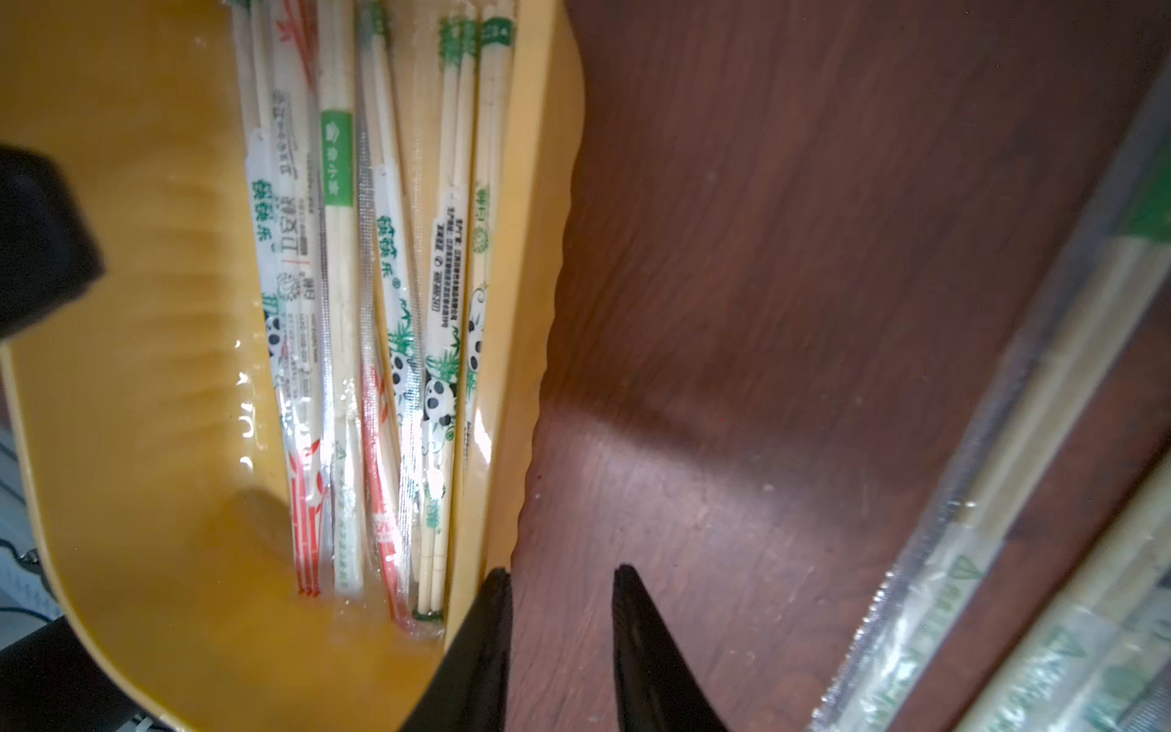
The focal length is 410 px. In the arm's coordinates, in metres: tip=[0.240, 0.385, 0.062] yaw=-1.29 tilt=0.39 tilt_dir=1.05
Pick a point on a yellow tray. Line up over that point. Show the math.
Yellow tray: pixel (136, 382)
Spot straight below the gripper: (612, 491)
Error right in the picture ~ -0.167 m
Error up in the picture ~ 0.032 m
Picture right, in the arm's axes = (cos(yaw), sin(yaw)) = (cos(-1.29), sin(-1.29)) = (0.277, -0.961)
Picture up, in the arm's axes = (-sin(yaw), cos(yaw)) = (0.961, 0.277)
Move = error right * picture right + error up * picture up = -0.167 * (0.277, -0.961) + 0.032 * (0.961, 0.277) = (-0.016, 0.169) m
New position = tip + move = (0.240, 0.385) + (-0.016, 0.169) = (0.224, 0.554) m
Distance to move = sqrt((-0.016)**2 + 0.169**2) = 0.170 m
Lined up before moving (within 0.02 m)? 0.170 >= 0.02, so no
